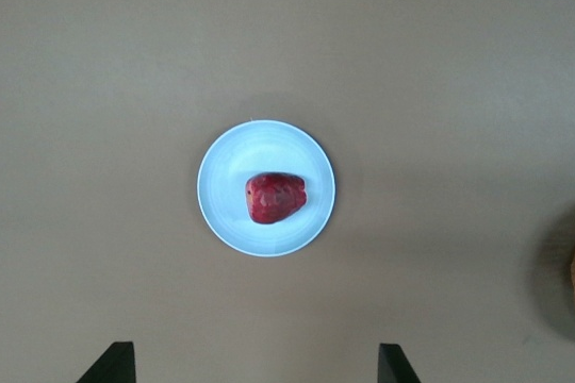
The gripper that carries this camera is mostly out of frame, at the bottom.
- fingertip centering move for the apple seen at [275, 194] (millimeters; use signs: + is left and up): [0, 52]
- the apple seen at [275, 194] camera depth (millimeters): 548
